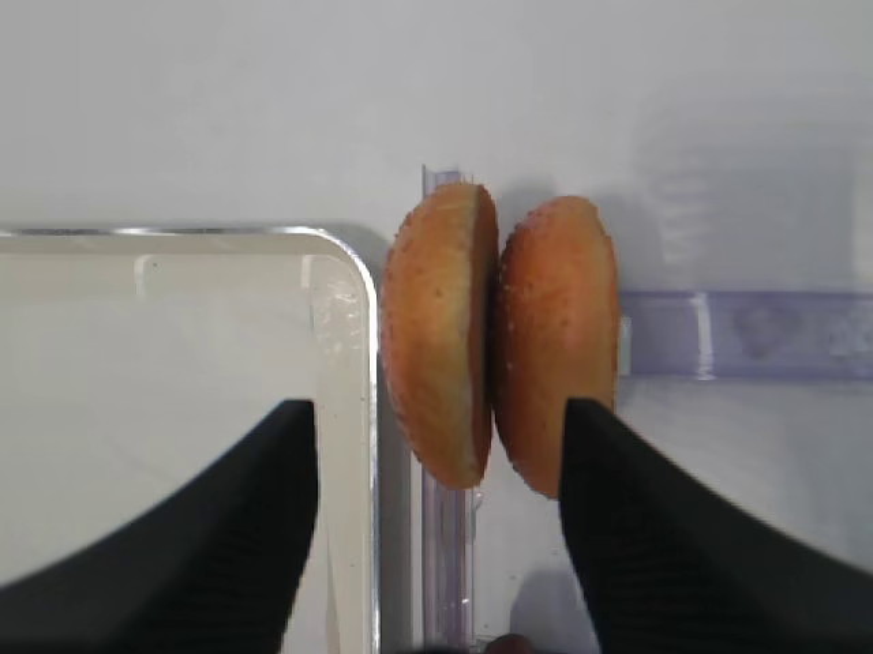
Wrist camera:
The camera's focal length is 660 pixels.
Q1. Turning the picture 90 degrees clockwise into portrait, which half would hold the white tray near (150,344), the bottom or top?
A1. top

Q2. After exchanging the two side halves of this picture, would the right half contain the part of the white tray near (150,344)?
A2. yes

